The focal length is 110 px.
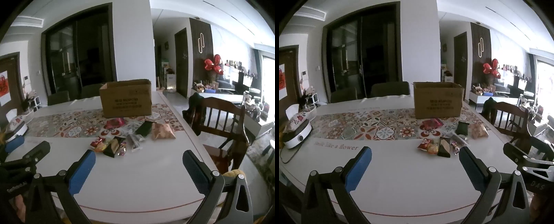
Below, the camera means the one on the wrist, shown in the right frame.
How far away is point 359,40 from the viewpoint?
1.236 metres

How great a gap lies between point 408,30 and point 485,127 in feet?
5.189

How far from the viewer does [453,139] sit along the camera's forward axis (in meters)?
0.359

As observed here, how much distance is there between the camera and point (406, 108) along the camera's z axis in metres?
0.623

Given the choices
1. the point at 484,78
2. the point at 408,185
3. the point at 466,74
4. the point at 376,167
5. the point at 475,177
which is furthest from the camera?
the point at 466,74

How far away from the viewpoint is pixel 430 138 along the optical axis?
37.4 cm

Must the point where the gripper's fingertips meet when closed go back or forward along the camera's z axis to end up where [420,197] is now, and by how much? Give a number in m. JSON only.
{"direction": "forward", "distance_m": 0.056}

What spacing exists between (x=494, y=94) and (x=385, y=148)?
291.8 centimetres

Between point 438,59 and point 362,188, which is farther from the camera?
point 438,59

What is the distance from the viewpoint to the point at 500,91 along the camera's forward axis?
2.355m

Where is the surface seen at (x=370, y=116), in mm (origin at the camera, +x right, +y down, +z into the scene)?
(-247, -3, 550)

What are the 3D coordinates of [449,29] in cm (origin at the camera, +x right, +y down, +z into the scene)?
(112.7, -281.2, 241.0)

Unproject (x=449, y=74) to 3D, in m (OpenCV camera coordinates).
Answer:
(1.281, -1.619, 3.605)

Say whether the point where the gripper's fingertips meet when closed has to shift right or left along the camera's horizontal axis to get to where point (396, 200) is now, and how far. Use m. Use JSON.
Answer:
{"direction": "left", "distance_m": 0.041}

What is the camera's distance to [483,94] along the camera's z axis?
81.52 inches

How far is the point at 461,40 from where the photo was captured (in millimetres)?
2361

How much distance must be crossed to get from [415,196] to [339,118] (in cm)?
62.4

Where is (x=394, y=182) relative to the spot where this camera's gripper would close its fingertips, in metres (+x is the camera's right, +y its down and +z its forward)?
(-0.051, 0.127, 0.092)

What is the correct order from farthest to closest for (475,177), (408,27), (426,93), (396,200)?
1. (408,27)
2. (426,93)
3. (396,200)
4. (475,177)

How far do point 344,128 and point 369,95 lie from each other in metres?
1.455

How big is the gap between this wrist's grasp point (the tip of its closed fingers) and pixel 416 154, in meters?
0.193

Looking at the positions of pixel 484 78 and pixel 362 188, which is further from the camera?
pixel 484 78

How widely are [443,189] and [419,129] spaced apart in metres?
0.263

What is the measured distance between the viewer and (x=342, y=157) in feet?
0.921

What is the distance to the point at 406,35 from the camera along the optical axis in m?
1.214

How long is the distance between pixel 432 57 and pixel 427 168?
61.44 inches

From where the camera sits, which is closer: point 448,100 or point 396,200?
point 396,200
